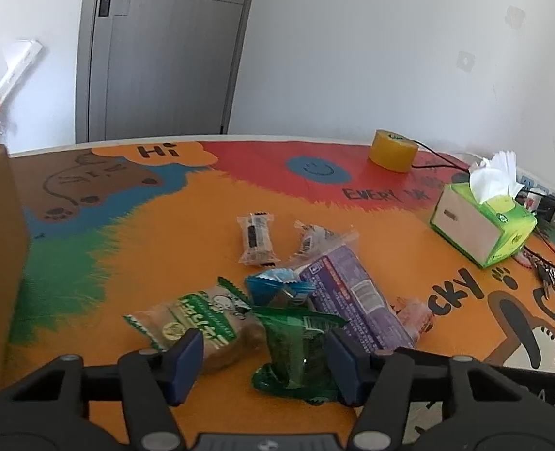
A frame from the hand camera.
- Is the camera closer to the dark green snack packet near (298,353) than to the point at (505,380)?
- No.
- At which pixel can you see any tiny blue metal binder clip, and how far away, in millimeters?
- I can't find the tiny blue metal binder clip in this picture.
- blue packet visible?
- Yes.
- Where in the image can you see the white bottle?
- I can't tell, because I don't see any white bottle.
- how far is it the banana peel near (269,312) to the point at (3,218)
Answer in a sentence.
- The camera can't see the banana peel from here.
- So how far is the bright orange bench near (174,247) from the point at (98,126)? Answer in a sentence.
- The segment joining the bright orange bench near (174,247) and the point at (98,126) has a length of 1689mm.
